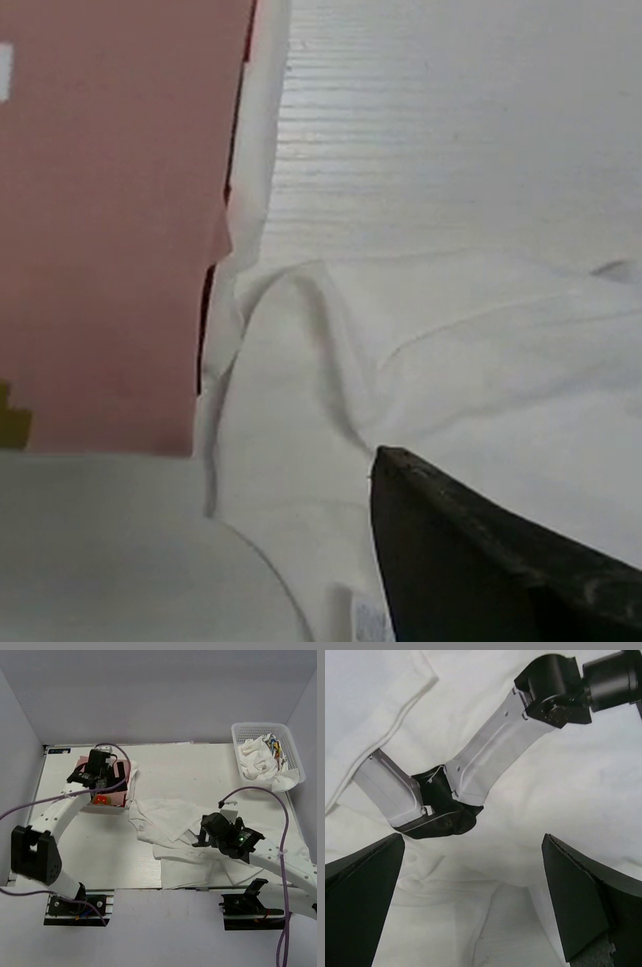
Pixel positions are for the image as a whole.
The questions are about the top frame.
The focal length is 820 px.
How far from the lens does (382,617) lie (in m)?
0.319

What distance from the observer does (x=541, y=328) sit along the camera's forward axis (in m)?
0.325

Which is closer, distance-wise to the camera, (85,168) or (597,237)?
(85,168)

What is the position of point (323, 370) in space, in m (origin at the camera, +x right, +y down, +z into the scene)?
(0.001, 0.018, 0.300)

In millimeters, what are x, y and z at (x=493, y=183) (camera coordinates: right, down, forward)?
(61, -49, 314)

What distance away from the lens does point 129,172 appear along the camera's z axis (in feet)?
0.650

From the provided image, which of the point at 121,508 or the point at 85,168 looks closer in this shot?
the point at 85,168

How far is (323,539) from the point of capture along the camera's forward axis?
0.307m

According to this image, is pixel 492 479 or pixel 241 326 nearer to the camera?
pixel 241 326

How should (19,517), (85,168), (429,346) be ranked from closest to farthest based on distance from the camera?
(85,168), (19,517), (429,346)

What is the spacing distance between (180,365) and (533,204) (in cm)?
16.2

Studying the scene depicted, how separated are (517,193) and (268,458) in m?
0.133

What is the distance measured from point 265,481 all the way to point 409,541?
0.577 feet

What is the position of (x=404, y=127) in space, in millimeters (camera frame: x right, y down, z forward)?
(28, -68, 301)

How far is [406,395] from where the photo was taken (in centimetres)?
31.1

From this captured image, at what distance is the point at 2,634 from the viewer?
0.277m

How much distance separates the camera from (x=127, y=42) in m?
0.192

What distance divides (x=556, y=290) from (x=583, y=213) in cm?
3.0

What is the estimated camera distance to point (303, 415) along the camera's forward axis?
299 millimetres

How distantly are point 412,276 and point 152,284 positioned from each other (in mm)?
125

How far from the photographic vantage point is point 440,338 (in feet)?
1.025

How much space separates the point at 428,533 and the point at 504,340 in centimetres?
21.1

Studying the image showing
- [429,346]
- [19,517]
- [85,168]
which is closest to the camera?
[85,168]
